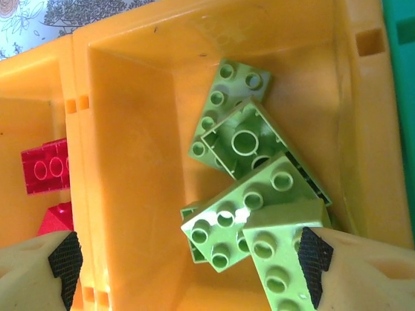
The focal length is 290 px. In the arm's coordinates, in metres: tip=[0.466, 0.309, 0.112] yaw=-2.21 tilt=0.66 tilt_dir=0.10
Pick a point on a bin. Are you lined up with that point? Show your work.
Bin: at (140, 140)
Where the gripper would land, going straight down: (237, 209)
Error right in the picture ≈ -0.050 m
Error up in the picture ≈ 0.034 m
Picture right, in the arm's axes = (cos(yaw), sin(yaw)) = (cos(-2.21), sin(-2.21)) = (-0.597, -0.803)
Picture up, in the arm's axes = (-sin(yaw), cos(yaw)) = (0.803, -0.597)
Move = error right × picture right + error up × picture up = -0.050 × (-0.597, -0.803) + 0.034 × (0.803, -0.597) = (0.057, 0.020) m
Target = tip + move = (0.466, 0.309) + (0.057, 0.020) = (0.523, 0.329) m
Distance to move = √(0.057² + 0.020²) = 0.060 m
Lined up (within 0.02 m)? 0.060 ≥ 0.02, so no
